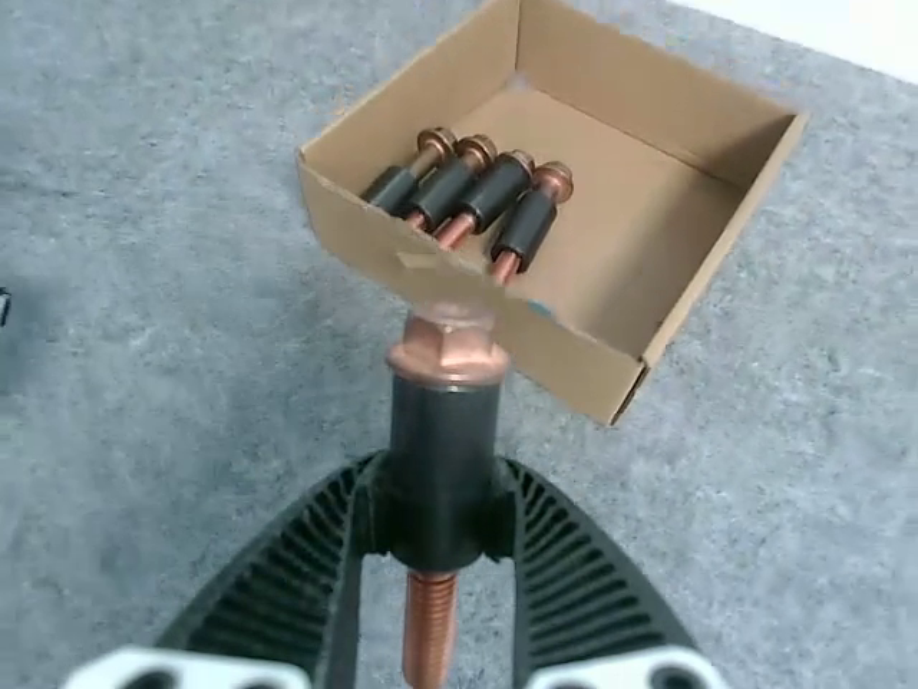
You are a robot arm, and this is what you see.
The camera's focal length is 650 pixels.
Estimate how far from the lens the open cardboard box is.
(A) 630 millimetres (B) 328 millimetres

(B) 328 millimetres

